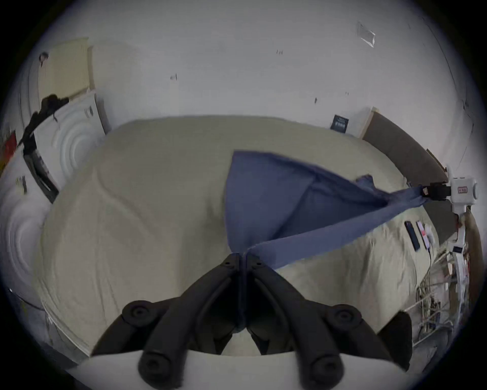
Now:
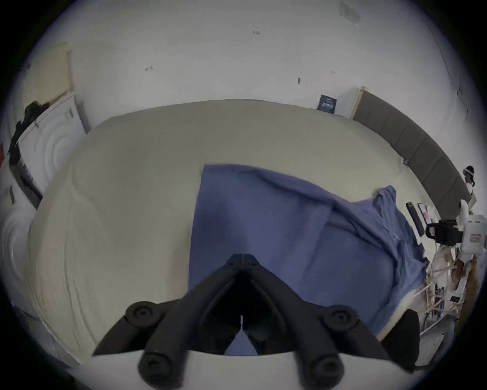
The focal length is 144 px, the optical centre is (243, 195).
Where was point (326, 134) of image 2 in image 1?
[337, 157]
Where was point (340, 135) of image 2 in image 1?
[350, 157]
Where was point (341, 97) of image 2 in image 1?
[353, 117]
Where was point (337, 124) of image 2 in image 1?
[348, 145]
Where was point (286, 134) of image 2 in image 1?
[304, 157]
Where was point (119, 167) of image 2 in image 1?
[154, 176]
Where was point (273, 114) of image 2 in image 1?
[291, 135]
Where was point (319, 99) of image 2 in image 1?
[332, 119]
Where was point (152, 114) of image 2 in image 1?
[177, 123]
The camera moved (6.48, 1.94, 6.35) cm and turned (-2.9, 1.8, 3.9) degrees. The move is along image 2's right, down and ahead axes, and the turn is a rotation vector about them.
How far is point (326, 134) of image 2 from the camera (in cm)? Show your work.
Same point in image 1: (337, 157)
Lens distortion: too large to triangulate
Depth ≈ 53.1 cm
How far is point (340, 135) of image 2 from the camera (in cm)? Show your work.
Same point in image 1: (350, 157)
Lens distortion: too large to triangulate
Depth ≈ 56.1 cm
